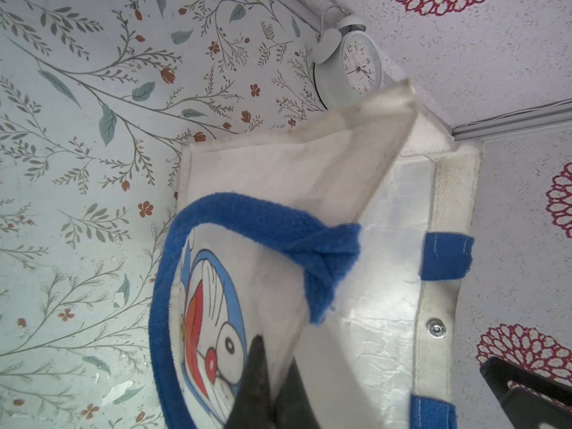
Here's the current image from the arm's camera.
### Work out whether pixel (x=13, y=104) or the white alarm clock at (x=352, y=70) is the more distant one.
The white alarm clock at (x=352, y=70)

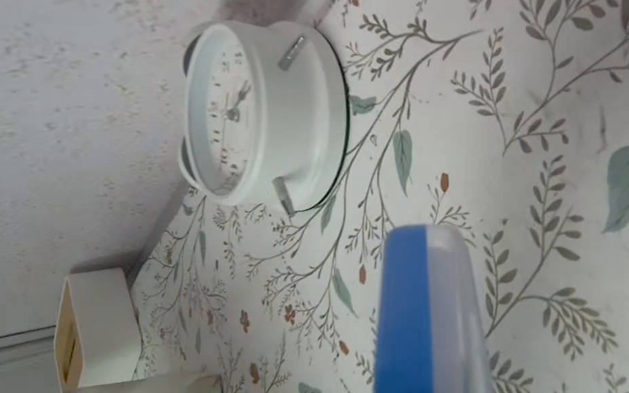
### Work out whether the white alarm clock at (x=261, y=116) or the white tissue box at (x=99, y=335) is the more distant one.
The white tissue box

